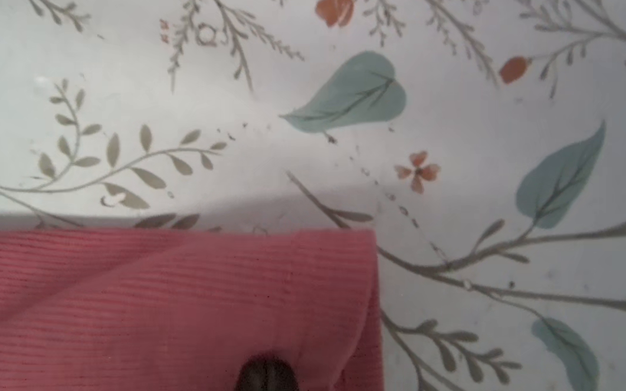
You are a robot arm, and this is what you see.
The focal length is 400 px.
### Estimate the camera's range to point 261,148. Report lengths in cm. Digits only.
10.9

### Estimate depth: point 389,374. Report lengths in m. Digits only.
0.114

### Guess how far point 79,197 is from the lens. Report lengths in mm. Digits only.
105

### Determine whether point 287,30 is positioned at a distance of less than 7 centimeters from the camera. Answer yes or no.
No

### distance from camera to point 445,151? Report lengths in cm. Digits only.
11.4

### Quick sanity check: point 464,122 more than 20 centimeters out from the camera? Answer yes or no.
No

